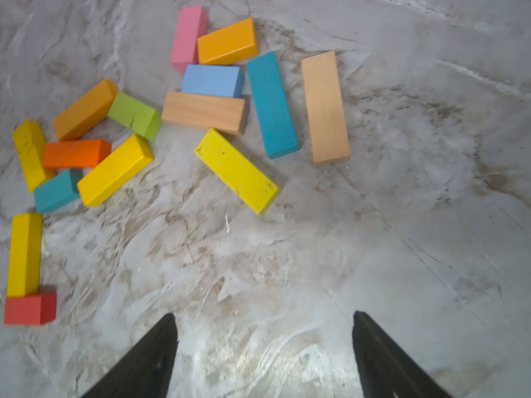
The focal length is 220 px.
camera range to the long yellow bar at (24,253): 26 centimetres.
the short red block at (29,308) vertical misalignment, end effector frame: Down by 13 centimetres.
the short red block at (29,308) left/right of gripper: Left.
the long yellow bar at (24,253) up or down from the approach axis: Down.
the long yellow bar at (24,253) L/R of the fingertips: Left.
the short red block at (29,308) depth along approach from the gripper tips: 11 centimetres.
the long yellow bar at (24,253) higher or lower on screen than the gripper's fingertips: Higher.
